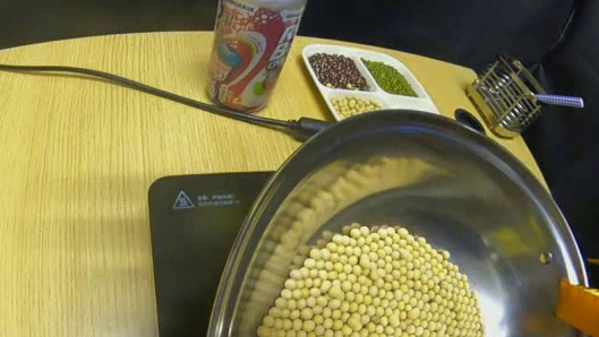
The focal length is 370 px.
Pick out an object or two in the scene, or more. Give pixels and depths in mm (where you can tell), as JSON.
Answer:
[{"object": "black induction cooktop", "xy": [187, 236], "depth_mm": 194}, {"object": "steel pot", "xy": [470, 191], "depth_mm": 240}, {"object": "metal bottle", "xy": [257, 33], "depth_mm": 243}, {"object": "black cable", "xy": [152, 89]}, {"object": "wire holder", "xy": [504, 95]}]

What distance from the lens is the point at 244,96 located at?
292 millimetres

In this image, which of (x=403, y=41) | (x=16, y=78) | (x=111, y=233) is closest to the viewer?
(x=111, y=233)

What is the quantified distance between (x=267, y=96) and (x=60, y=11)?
28.4 cm

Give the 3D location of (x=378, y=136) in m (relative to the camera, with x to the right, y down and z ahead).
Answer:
(0.042, -0.020, 0.188)

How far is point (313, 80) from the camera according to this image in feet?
1.22

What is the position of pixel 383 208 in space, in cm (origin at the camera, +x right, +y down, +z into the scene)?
(5.6, 2.7, 23.6)

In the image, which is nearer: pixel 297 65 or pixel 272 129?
pixel 272 129

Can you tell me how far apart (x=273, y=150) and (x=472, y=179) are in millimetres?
159

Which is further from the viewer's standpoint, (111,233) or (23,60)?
(23,60)

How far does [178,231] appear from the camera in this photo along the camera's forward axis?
19.4 cm

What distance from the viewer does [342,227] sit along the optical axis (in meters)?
0.22

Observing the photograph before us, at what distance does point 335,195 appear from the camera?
0.673 feet

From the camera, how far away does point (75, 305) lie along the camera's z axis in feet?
0.58

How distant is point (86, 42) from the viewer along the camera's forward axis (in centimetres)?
32.6

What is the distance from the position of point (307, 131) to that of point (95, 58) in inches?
8.85

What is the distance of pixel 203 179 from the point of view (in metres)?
0.22

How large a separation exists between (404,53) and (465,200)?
0.988 ft
